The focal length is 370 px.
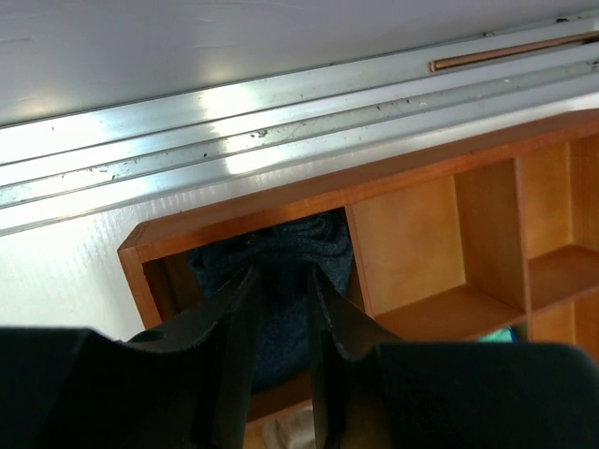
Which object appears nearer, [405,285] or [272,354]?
[272,354]

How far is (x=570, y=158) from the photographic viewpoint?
0.218m

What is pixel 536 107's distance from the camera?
22.6 cm

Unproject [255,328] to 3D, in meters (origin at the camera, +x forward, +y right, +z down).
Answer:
(0.141, -0.016, 0.039)

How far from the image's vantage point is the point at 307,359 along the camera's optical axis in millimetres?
172

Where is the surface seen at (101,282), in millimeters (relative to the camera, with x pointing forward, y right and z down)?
(175, -94, 26)

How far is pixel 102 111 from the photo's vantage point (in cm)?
18.2

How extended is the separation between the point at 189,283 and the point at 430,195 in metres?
0.135

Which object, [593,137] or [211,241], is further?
[593,137]

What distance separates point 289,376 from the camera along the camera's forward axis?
6.73 inches

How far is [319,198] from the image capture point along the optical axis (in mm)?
145

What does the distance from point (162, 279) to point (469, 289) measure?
16.6cm

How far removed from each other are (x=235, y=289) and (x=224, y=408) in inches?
1.36

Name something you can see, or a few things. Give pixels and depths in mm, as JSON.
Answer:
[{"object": "socks", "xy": [314, 245], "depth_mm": 157}, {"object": "wooden tray", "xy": [282, 200], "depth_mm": 152}]

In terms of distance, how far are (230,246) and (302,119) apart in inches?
3.57

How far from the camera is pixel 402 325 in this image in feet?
0.629

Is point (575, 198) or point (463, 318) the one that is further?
point (575, 198)

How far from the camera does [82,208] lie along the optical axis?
0.176 metres
